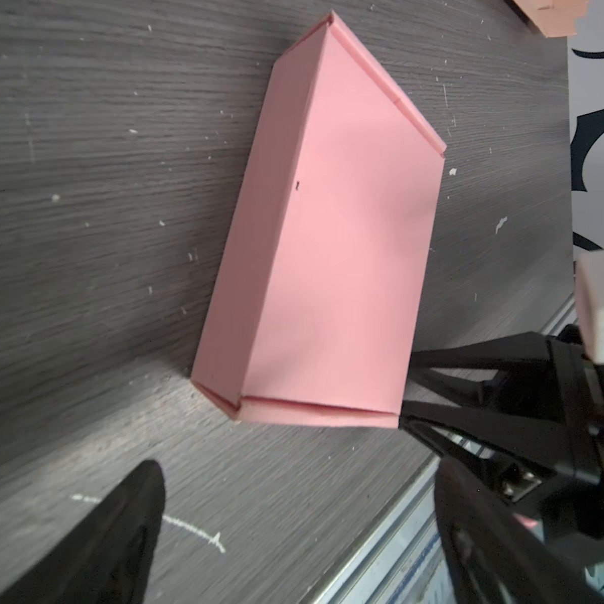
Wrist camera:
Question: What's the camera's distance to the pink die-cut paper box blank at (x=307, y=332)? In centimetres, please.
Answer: 13.6 centimetres

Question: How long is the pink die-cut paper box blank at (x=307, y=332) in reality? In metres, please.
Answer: 0.153 metres

